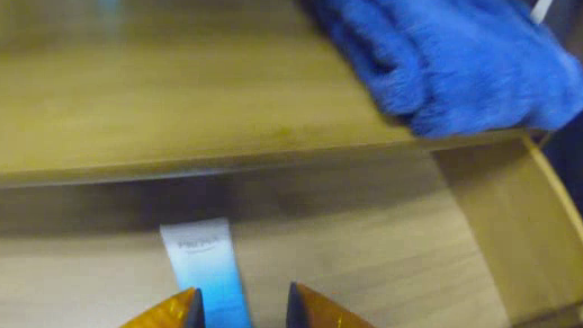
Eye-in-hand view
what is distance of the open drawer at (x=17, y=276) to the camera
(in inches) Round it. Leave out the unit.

7

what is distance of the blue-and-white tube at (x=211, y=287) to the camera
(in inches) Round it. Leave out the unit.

8

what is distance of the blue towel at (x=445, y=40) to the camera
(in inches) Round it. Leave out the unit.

6

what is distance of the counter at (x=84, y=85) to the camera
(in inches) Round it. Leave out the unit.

6

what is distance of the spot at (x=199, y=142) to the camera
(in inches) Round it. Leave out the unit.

6

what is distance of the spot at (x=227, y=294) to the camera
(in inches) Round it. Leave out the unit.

8

